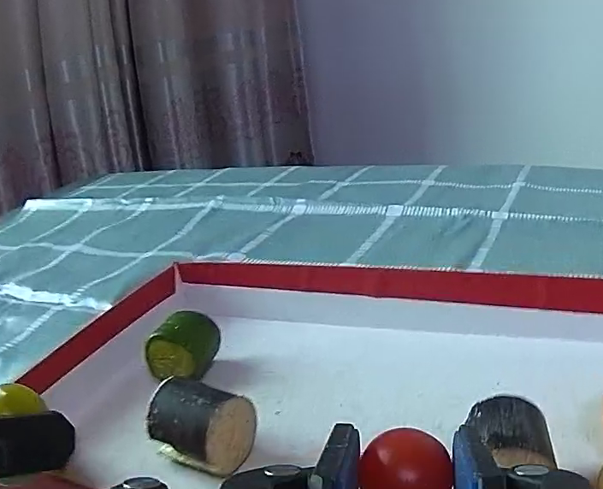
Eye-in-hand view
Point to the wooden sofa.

No wooden sofa visible.

